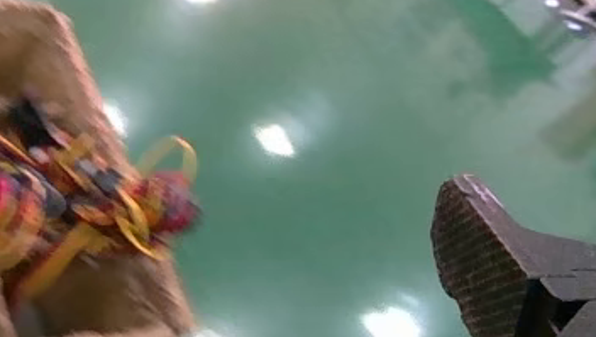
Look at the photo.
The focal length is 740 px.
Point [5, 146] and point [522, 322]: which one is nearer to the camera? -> point [522, 322]
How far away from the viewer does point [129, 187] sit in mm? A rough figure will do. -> Estimated at 406mm.
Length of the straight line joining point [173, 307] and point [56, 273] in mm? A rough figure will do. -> Around 71mm, point to point.
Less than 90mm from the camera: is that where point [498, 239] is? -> No
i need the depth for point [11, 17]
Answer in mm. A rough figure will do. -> I'd estimate 484mm.
